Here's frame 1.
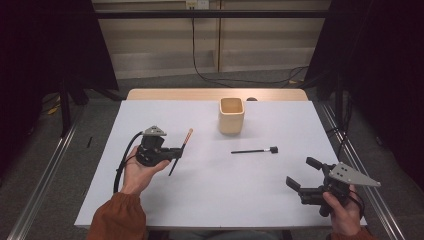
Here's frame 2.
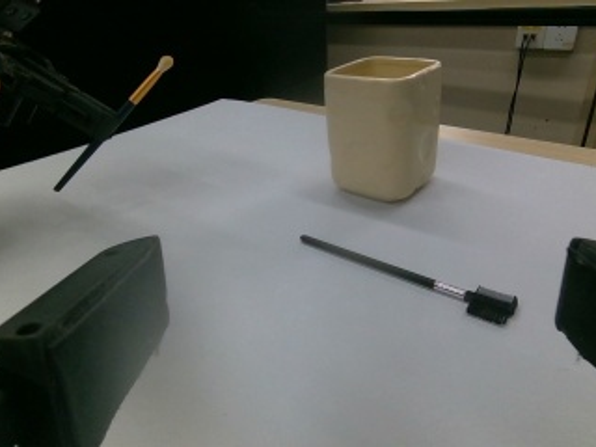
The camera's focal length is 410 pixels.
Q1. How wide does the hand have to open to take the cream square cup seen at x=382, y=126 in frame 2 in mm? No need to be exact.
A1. 98

